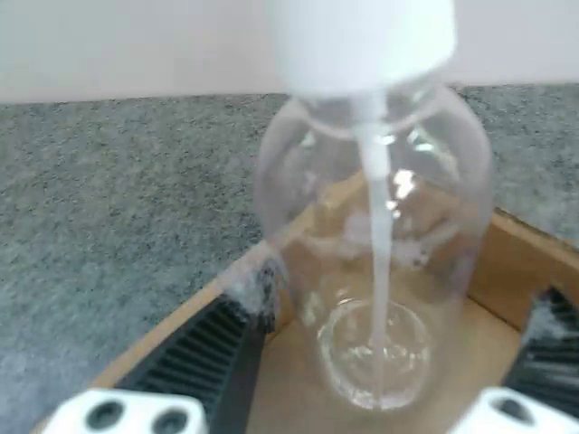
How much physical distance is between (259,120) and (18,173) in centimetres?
13.6

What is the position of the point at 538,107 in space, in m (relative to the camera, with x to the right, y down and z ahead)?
(0.116, -0.051, 0.190)

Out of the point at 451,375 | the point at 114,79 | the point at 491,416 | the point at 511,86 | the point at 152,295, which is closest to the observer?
the point at 491,416

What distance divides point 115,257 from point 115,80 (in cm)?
13.2

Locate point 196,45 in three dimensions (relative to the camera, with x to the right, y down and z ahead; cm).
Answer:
(-5.1, -9.4, 22.5)

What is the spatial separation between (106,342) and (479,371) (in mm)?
129

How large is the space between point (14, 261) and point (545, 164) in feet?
0.773

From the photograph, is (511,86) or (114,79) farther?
(114,79)

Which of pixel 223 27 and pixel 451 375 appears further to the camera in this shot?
pixel 223 27

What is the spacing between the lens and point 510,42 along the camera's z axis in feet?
0.638

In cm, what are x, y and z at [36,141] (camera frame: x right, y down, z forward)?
(-14.9, -4.4, 24.3)

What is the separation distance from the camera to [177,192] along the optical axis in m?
0.196

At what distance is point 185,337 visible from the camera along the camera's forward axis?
94 mm

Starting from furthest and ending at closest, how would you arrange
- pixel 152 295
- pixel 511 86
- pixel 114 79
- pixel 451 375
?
pixel 114 79, pixel 511 86, pixel 152 295, pixel 451 375

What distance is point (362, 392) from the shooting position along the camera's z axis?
4.88 inches

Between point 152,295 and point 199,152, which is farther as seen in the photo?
point 199,152

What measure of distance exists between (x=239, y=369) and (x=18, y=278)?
0.449ft

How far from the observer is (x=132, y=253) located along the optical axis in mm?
178

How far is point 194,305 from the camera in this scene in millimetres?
108

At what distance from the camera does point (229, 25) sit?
21.3 cm

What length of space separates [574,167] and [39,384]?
0.222m

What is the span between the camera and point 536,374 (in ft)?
0.252

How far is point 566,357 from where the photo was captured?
0.261 ft
